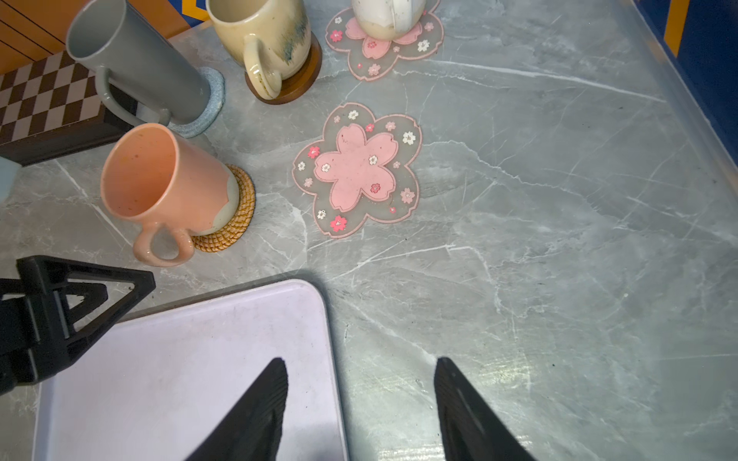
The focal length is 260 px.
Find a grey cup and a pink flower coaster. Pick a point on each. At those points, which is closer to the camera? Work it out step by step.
Grey cup: at (113, 42), depth ≈ 26.0 cm
Pink flower coaster: at (352, 168), depth ≈ 29.8 cm
Depths: 26.0 < 29.8
Closer: grey cup
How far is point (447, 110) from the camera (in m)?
0.29
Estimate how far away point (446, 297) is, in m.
0.25
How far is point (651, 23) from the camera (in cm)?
30.3
